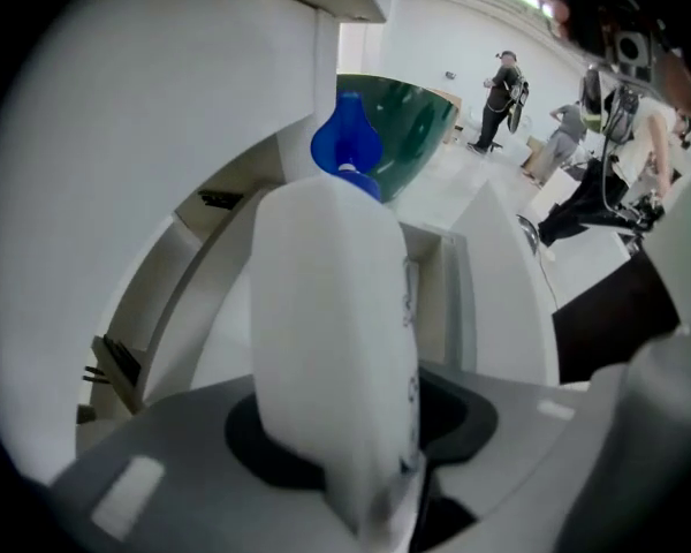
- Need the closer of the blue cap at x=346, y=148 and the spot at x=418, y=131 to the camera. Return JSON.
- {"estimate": "blue cap at x=346, y=148"}
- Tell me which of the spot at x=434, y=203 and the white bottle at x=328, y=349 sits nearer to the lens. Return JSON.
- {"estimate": "white bottle at x=328, y=349"}
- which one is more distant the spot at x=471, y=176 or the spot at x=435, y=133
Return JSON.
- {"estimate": "spot at x=471, y=176"}
